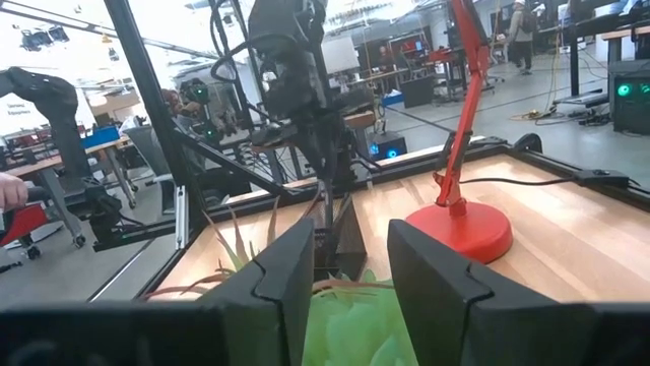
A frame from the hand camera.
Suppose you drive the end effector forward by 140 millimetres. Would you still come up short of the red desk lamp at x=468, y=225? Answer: yes
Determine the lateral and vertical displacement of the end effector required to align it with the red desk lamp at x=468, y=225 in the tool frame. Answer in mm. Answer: right: 179, down: 151
